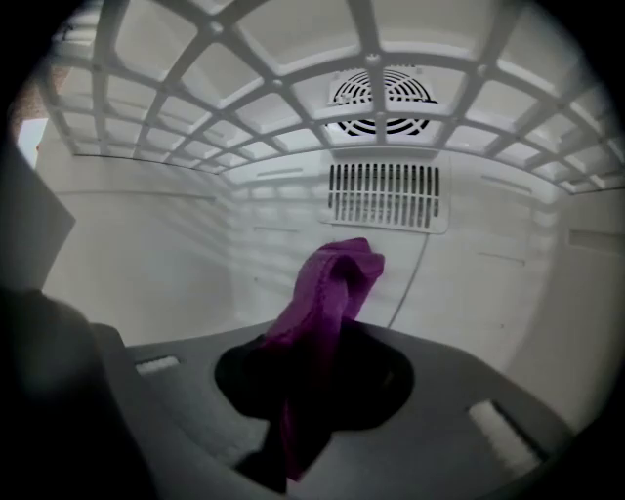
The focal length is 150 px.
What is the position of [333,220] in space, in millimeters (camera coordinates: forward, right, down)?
(122, 16, -23)

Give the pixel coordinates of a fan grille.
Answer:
(398, 90)

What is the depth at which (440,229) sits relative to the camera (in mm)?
89

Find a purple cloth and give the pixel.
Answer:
(326, 303)

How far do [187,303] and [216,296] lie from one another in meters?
0.038

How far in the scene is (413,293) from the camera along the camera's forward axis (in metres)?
0.102

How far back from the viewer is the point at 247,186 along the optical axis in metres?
0.153

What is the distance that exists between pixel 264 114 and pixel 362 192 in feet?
0.498

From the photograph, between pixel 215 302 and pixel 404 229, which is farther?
pixel 215 302

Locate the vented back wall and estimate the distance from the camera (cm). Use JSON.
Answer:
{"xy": [385, 199], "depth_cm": 10.4}

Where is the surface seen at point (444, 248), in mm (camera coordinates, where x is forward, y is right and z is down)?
(89, 97, 1)

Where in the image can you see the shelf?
(243,99)

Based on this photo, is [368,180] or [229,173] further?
[229,173]

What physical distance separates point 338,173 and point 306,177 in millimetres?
30

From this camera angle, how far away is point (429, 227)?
0.305 feet

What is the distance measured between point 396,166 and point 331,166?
2.09 inches

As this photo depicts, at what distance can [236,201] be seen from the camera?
0.530ft

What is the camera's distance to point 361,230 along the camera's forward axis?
0.114m

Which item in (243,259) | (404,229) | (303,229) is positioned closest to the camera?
(404,229)

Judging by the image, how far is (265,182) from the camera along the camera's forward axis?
0.472 feet

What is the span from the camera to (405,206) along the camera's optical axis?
9.8cm
